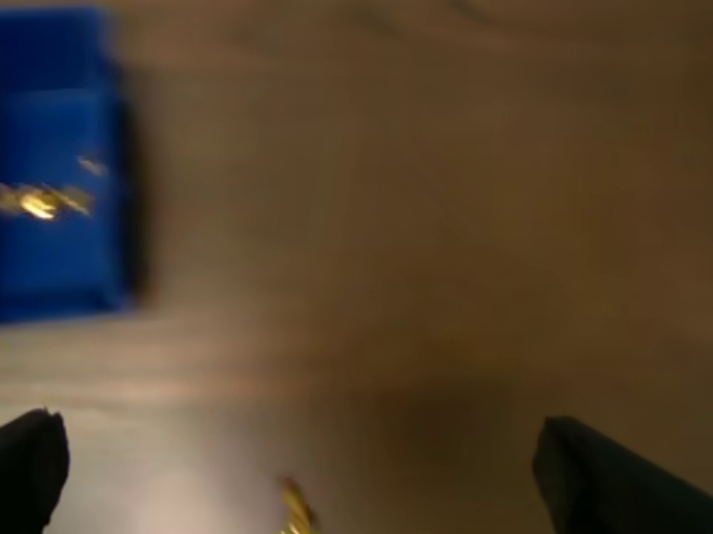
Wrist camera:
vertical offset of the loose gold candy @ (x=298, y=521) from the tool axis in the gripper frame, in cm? 22.1 cm down.
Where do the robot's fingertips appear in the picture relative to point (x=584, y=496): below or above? Above.
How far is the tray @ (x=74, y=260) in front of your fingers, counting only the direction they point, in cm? 22.0 cm.
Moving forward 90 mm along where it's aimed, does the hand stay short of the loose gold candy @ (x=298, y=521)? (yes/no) Yes.
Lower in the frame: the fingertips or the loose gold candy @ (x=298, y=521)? The loose gold candy @ (x=298, y=521).
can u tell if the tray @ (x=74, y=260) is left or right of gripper Left.
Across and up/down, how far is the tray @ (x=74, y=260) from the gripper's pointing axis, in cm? 14.9 cm left, then 9.4 cm down.
